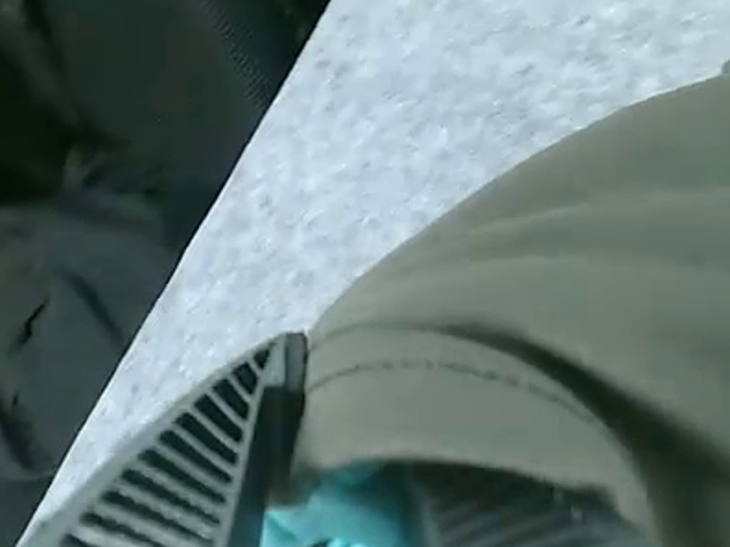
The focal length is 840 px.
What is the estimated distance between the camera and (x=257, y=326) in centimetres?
31.9

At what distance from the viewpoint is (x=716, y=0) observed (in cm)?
29.3

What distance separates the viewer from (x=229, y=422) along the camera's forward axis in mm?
107

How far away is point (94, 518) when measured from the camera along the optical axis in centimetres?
8.9

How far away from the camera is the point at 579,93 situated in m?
0.301

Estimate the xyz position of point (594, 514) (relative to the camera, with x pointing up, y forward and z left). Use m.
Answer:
(-0.025, 0.091, -0.024)

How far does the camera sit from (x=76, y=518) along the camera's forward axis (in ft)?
0.292

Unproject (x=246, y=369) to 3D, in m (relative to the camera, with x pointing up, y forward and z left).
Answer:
(-0.013, 0.118, 0.017)

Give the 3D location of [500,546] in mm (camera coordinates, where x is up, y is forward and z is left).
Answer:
(-28, 89, -14)

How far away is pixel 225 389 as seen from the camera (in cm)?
11.4

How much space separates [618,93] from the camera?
0.295m

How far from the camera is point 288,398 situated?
0.114 metres

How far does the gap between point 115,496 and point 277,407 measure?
0.084 ft
